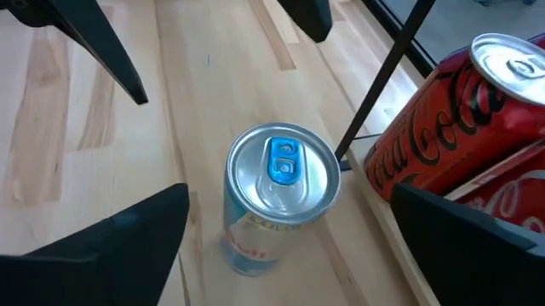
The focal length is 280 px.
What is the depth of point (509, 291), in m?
0.061
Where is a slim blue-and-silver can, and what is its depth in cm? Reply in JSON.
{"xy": [283, 172], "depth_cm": 12.3}
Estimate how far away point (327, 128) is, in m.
0.318
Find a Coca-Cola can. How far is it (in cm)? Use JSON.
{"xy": [470, 118], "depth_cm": 14.0}
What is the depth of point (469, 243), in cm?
7.0
